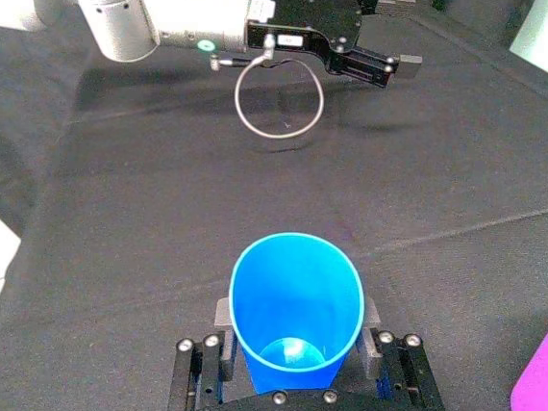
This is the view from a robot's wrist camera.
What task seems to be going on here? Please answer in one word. Grasping
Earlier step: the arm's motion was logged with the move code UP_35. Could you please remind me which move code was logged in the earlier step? It was UP_35.
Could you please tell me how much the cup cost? I'm sorry, but the photo can't tell me its price.
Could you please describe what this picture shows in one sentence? A blue cup sits between the black fingers of a gripper over a dark cloth-like surface, with part of another robot arm and a looped cable at the top and a bright magenta object at the right edge.
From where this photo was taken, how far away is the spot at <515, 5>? ~69.1 centimeters
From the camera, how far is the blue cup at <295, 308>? ~20.4 centimeters
